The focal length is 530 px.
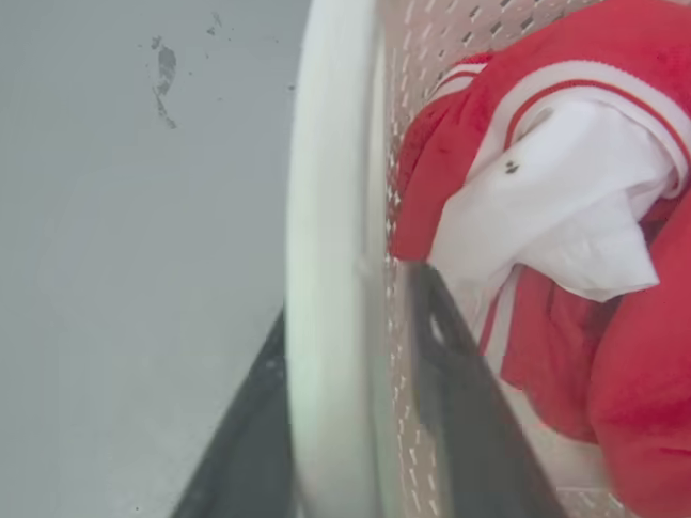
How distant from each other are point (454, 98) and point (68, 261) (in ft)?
0.678

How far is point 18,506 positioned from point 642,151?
0.328 metres

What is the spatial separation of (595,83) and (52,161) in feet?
0.848

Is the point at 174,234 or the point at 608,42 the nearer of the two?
the point at 608,42

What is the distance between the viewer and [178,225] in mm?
266

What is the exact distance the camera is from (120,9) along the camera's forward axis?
10.66 inches

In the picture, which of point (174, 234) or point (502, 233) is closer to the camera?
point (502, 233)

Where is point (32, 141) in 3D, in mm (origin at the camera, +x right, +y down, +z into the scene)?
(-162, -61, 279)

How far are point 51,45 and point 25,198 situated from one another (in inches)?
3.17

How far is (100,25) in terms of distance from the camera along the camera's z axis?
272mm

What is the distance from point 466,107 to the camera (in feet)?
0.636

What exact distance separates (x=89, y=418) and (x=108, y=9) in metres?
0.207

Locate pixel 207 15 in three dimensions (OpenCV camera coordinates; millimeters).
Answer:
(-70, -123, 265)

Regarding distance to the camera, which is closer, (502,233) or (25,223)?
(502,233)

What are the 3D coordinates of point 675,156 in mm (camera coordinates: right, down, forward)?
(110, -34, 166)

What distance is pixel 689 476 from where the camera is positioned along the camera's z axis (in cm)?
17.6

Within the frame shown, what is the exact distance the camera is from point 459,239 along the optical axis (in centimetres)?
18.5

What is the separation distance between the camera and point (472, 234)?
0.182 metres

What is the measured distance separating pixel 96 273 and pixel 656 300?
0.250m

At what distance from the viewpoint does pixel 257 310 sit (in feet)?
0.839

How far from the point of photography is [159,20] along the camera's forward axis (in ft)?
0.880
